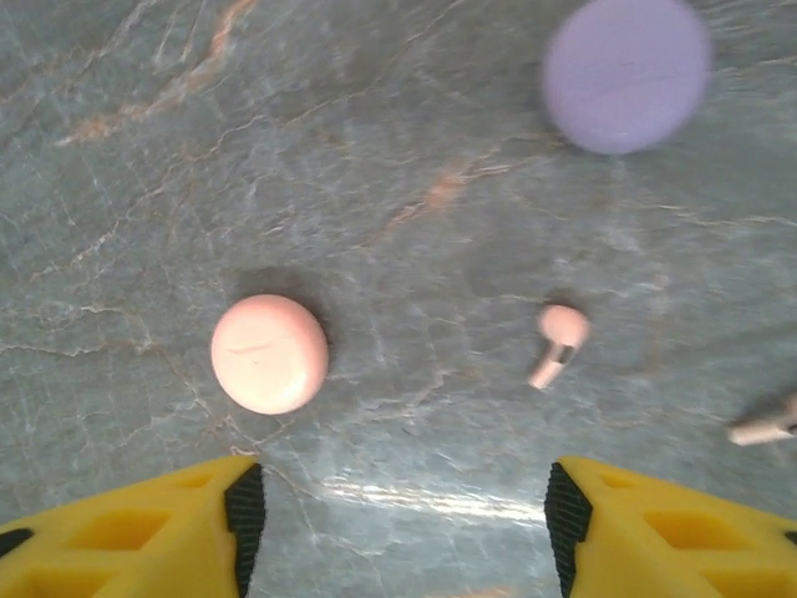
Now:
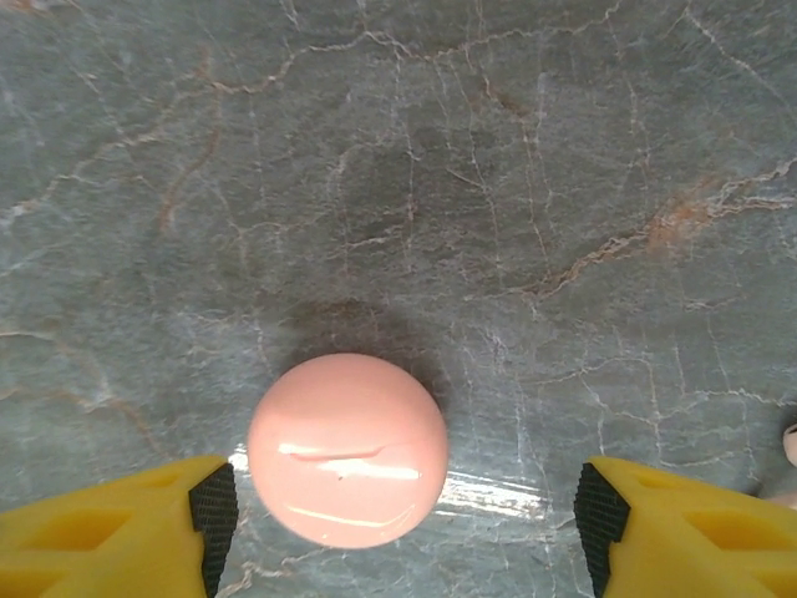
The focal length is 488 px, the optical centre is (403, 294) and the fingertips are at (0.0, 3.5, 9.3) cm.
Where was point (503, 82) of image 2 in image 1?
[328, 129]
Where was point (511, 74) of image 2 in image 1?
[331, 123]
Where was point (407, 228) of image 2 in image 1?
[292, 219]
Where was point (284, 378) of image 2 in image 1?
[230, 310]
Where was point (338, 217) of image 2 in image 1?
[255, 219]
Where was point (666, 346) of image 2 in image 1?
[454, 270]
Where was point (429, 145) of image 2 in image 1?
[296, 170]
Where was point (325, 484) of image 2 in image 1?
[249, 367]
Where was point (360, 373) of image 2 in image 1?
[266, 301]
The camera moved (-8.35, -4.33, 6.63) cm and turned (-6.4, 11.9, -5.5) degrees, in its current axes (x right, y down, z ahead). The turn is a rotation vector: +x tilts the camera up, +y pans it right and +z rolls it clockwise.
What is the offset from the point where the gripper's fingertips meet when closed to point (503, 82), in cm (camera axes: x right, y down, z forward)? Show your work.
Match in image 1: (328, 129)
Lens distortion: small
Without the rotation = (328, 129) rotated by (6.4, -11.9, 5.5) degrees = (234, 42)
Shift in x = 234 − 503 = -269 px
Pixels from centre = 234 − 403 = -169 px
Depth = (focal length × move right − pixels from centre × move ahead) / shift = (488 × (-8.35) − (-169) × 6.63) / (-269) = (-4074.8 − (-1120.47)) / (-269) = -2954.33 / (-269) = 11.0 cm
Right of the camera = (x − centre x) × depth / focal length = (503 − 403) × 11.0 / 488 = 2.3 cm
Down from the camera = (y − centre y) × depth / focal length = (82 − 294) × 11.0 / 488 = -4.8 cm
From the fingertips = (right, down, depth) − fingertips = (2.3, -4.8, 11.0) − (0.0, 3.5, 9.3) = (2.3, -8.3, 1.7) cm
Between the fingers? no
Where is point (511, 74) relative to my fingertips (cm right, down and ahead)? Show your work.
Match in image 1: (331, 123)
Lens distortion: small
Without the rotation = (331, 123) rotated by (6.4, -11.9, 5.5) degrees = (238, 36)
Shift in x = 238 − 511 = -273 px
Pixels from centre = 238 − 403 = -165 px
Depth = (focal length × move right − pixels from centre × move ahead) / shift = (488 × (-8.35) − (-165) × 6.63) / (-273) = (-4074.8 − (-1093.95)) / (-273) = -2980.85 / (-273) = 10.9 cm
Right of the camera = (x − centre x) × depth / focal length = (511 − 403) × 10.9 / 488 = 2.4 cm
Down from the camera = (y − centre y) × depth / focal length = (74 − 294) × 10.9 / 488 = -4.9 cm
From the fingertips = (right, down, depth) − fingertips = (2.4, -4.9, 10.9) − (0.0, 3.5, 9.3) = (2.4, -8.4, 1.6) cm
Between the fingers? no
